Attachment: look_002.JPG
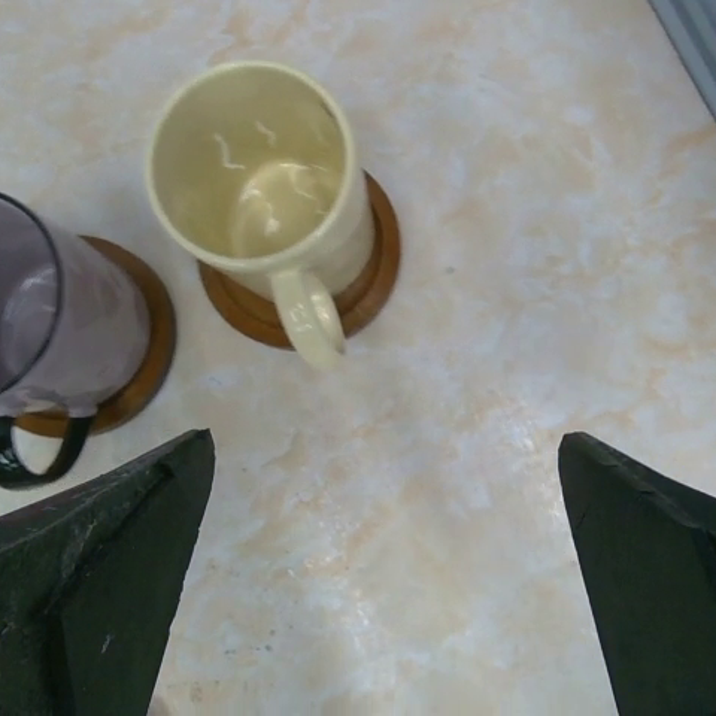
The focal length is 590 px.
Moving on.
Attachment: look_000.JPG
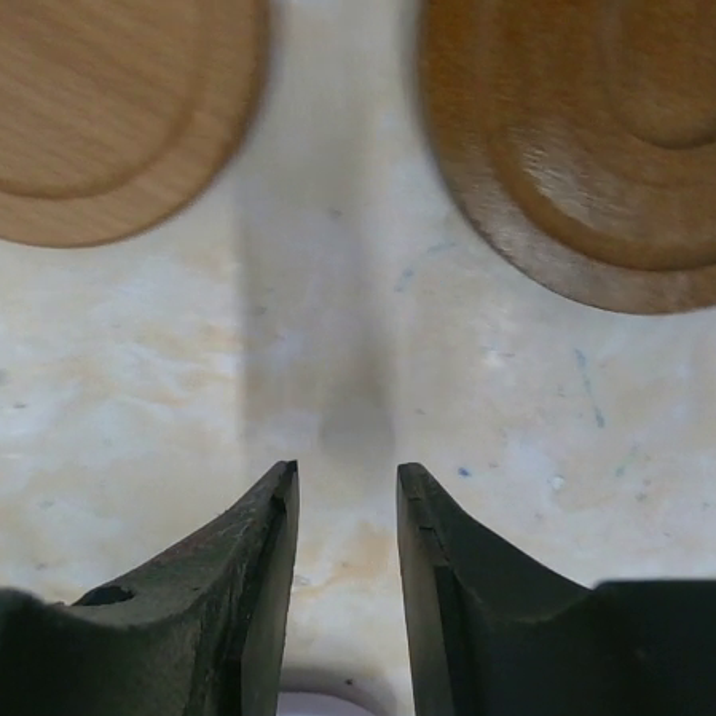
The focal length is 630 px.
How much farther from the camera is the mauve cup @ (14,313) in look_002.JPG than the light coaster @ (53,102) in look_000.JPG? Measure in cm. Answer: 17.7
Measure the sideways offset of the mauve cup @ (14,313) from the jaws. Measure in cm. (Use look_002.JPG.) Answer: left: 19.7
